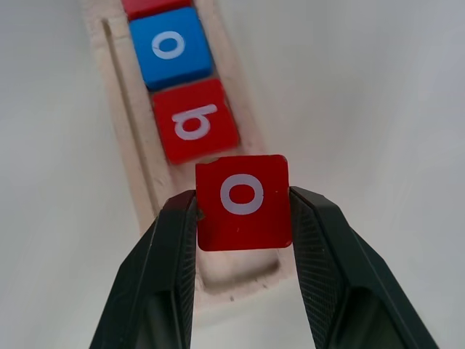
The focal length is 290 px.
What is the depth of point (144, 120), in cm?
12.1
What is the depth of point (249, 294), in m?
0.113
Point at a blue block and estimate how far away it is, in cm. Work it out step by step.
Position in the image: (170, 40)
Opposite edges: (137, 57), (206, 39)
Apparent size = √((206 − 137)² + (57 − 39)²) = 71 px
Actual size ≈ 3.0 cm
Distance = focal length × actual size ÷ apparent size = 290 × 3.0 ÷ 71 = 12.3 cm
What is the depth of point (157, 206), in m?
0.117
